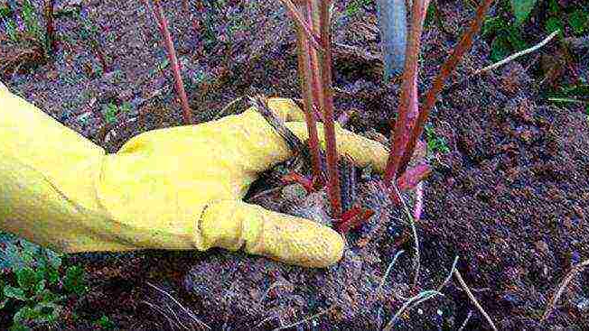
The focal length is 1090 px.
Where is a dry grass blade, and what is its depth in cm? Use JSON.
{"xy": [414, 234], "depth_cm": 60.7}
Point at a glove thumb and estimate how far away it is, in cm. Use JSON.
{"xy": [267, 234], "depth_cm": 57.3}
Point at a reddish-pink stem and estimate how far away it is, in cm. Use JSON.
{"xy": [446, 71], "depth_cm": 54.9}
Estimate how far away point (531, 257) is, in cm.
59.4
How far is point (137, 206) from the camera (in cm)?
56.2
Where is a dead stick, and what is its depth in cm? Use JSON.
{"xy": [571, 277], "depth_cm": 58.0}
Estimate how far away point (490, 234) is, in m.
0.61
